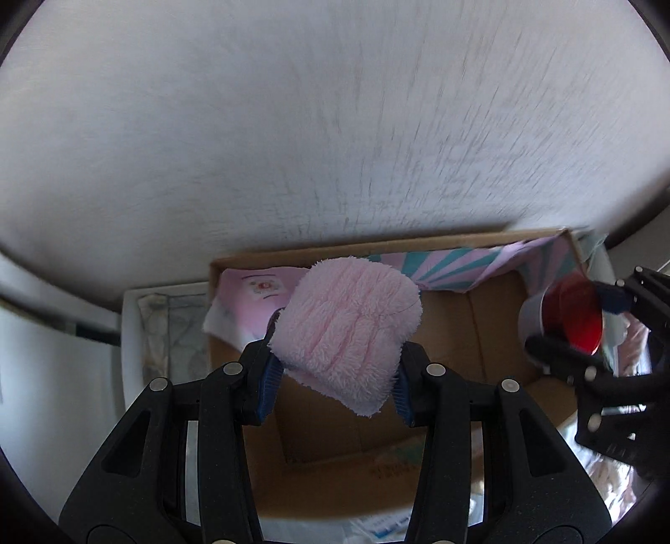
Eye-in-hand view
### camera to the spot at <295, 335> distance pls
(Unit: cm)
Approx. 8.8 cm.

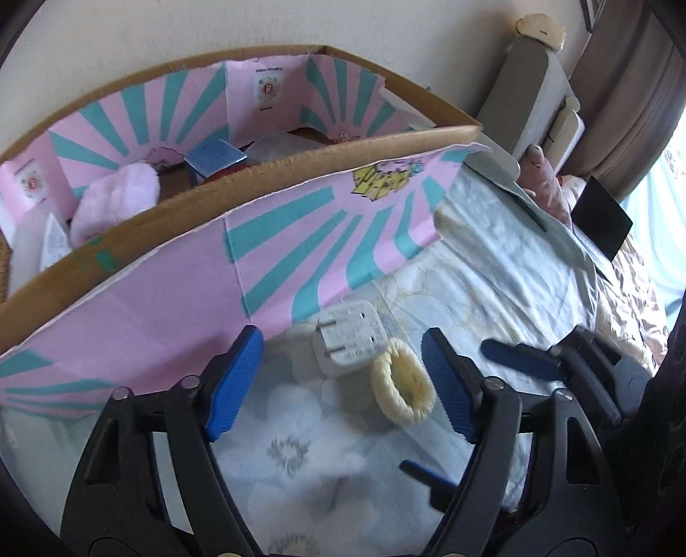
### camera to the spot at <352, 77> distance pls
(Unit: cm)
Approx. 18.0 cm.

